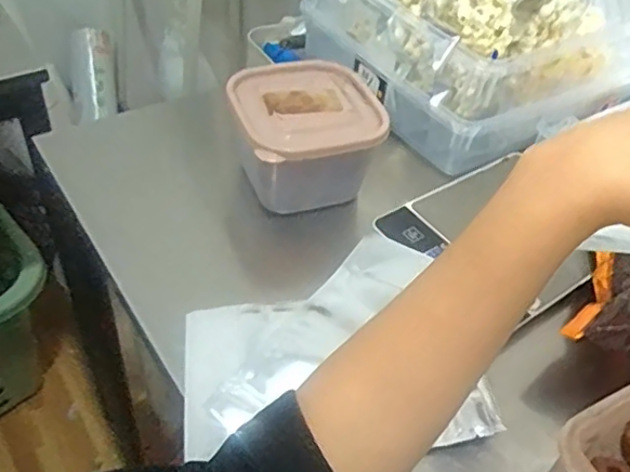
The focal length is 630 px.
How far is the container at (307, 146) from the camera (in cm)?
56.0
